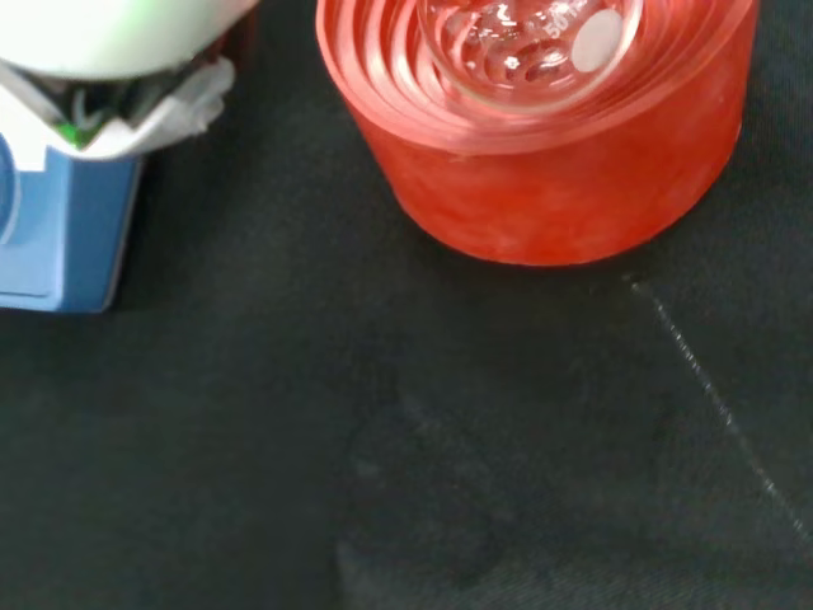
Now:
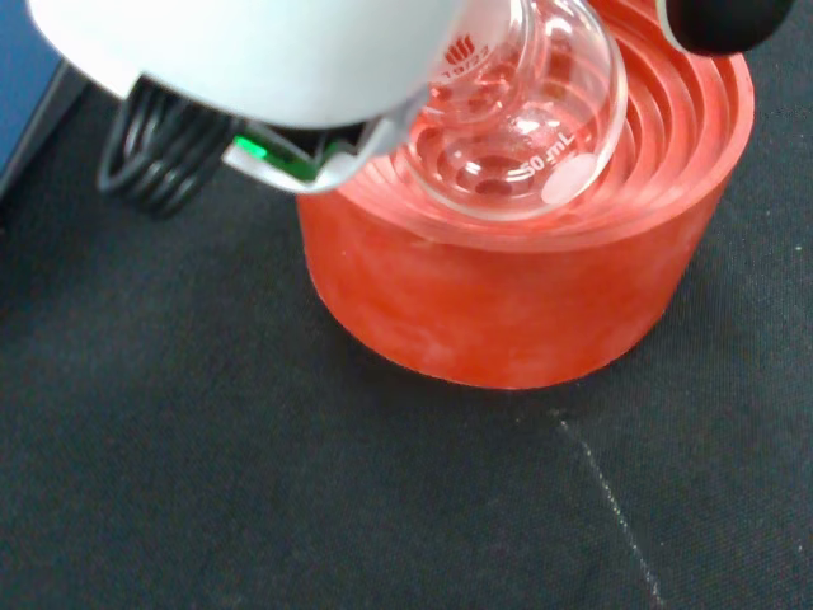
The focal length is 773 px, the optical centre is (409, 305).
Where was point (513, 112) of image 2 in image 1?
[532, 8]
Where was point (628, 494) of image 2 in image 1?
[699, 340]
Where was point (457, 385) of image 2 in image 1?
[535, 266]
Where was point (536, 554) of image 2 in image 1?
[616, 403]
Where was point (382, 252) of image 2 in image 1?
[431, 170]
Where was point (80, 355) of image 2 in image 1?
[227, 293]
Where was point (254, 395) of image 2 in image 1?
[364, 304]
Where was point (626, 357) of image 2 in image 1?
[694, 211]
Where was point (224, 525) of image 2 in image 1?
[356, 411]
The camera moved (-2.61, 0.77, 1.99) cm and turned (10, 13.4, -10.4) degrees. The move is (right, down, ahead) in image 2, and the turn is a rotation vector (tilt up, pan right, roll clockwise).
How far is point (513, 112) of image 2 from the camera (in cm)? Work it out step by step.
In image 1: (532, 8)
Lens distortion: small
With the camera's turn undone = (532, 8) rotated by (-10, -13.4, 10.4) degrees = (386, 167)
Parallax in x = 386 - 513 = -127 px
Pixels from centre = 386 - 409 = -23 px
Depth = (focal length * move right - pixels from centre * move ahead) / parallax = (773 * (-2.61) - (-23) * 1.99) / (-127) = (-2017.53 - (-45.77)) / (-127) = -1971.76 / (-127) = 15.5 cm
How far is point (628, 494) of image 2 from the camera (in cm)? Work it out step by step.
In image 1: (699, 340)
Lens distortion: small
With the camera's turn undone = (699, 340) rotated by (-10, -13.4, 10.4) degrees = (489, 506)
Parallax in x = 489 - 628 = -139 px
Pixels from centre = 489 - 409 = 80 px
Depth = (focal length * move right - pixels from centre * move ahead) / parallax = (773 * (-2.61) - 80 * 1.99) / (-139) = (-2017.53 - 159.2) / (-139) = -2176.73 / (-139) = 15.7 cm
